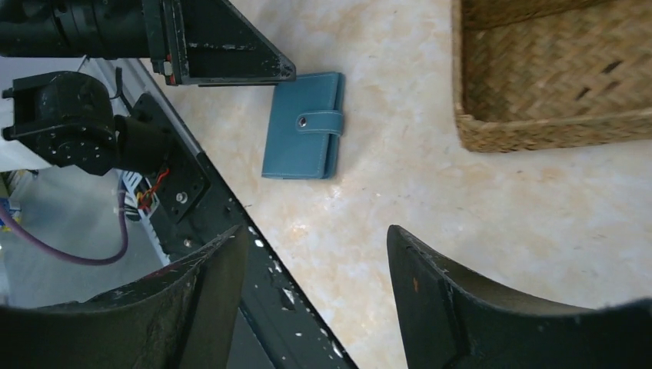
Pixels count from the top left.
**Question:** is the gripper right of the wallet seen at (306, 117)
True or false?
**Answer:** True

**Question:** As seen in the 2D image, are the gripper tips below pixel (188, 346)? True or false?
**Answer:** False

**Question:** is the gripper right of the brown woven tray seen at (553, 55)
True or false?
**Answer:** False

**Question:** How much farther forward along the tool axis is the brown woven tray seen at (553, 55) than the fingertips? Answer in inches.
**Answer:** 6 in

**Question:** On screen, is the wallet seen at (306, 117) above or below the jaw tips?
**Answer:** Above

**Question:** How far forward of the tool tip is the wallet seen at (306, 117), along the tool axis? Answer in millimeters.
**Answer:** 169 mm

